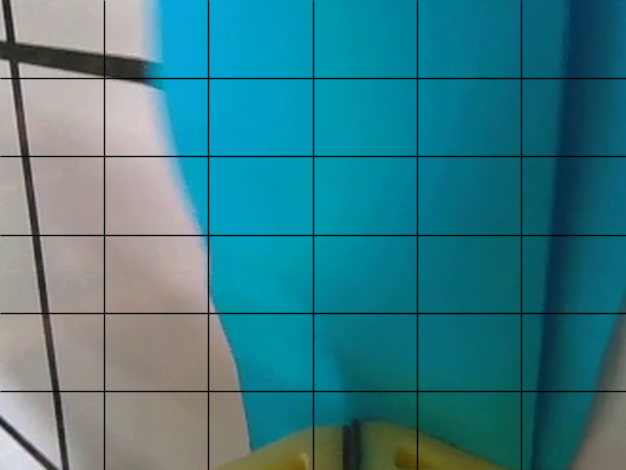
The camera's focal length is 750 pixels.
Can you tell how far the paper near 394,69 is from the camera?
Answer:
7.6 cm.
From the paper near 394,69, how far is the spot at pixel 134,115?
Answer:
5.8 cm.
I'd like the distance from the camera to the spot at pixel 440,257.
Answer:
8.0 cm.
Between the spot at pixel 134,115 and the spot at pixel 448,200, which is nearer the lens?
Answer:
The spot at pixel 448,200.
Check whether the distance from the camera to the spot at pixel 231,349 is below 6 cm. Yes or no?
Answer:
No.
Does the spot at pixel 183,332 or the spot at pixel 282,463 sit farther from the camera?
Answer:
The spot at pixel 183,332.
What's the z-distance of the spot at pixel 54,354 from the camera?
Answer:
16.8 cm.
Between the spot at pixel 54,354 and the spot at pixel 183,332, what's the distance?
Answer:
5.5 cm.
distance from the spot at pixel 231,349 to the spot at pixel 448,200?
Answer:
4.8 cm.
